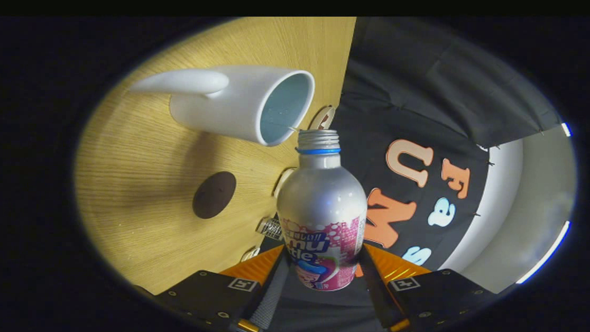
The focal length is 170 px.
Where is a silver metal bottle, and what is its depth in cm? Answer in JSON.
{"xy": [322, 210], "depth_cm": 10.4}
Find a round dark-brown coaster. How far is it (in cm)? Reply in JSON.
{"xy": [214, 194], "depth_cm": 26.6}
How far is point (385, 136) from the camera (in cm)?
82.1
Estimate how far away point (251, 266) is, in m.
0.101
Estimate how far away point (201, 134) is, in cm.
17.5
